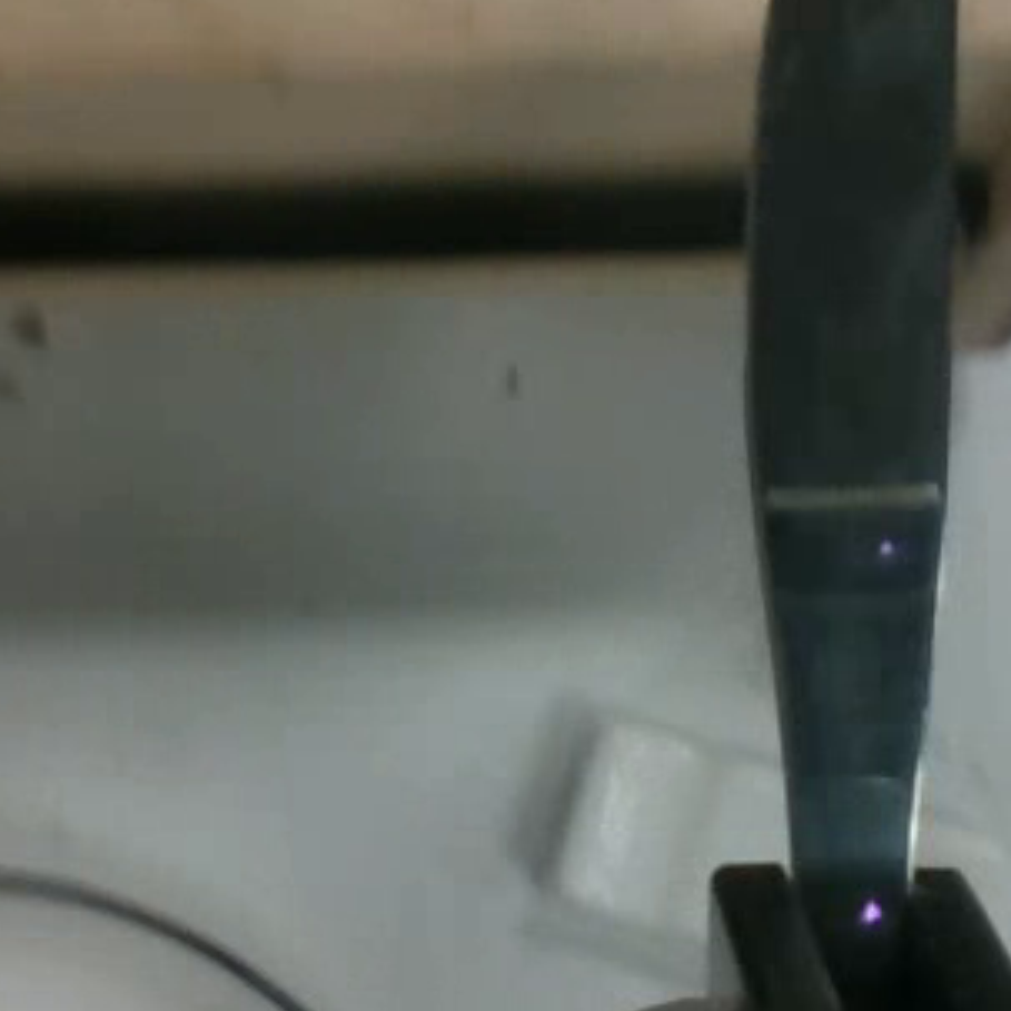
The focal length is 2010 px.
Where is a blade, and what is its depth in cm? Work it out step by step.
Position in the image: (852, 165)
Endpoints: (753, 395), (950, 397)
Apparent size = √((950 − 753)² + (397 − 395)²) = 197 px
Actual size ≈ 1.7 cm
Distance from the camera = focal length × actual size ÷ apparent size = 2010 × 1.7 ÷ 197 = 17.3 cm
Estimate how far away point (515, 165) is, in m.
0.269
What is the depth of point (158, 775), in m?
0.339
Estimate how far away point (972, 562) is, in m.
0.340
